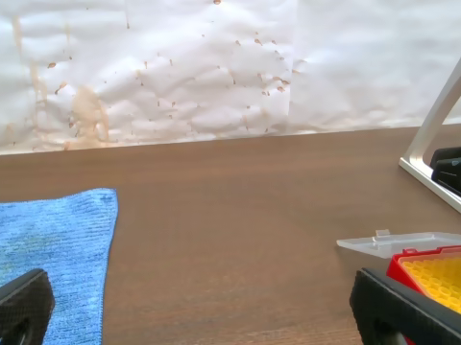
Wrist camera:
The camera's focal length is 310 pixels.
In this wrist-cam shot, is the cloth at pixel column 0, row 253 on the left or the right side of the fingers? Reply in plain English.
Left, judging by the image.
